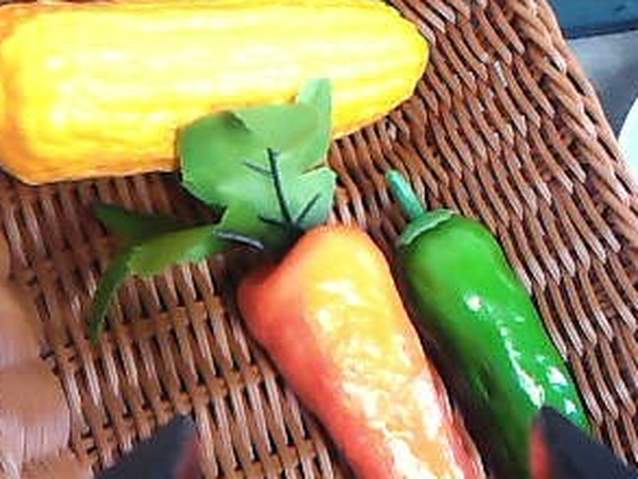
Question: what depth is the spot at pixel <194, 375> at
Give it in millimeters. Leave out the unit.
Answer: 267

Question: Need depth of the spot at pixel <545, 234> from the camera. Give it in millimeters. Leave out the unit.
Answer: 299

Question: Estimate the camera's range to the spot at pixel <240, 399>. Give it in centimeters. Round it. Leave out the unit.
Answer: 27

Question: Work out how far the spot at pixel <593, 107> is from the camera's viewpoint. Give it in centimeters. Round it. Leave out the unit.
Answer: 29

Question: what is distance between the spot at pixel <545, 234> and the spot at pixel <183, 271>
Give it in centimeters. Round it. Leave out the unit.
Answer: 11

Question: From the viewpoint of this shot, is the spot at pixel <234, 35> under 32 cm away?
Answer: Yes.

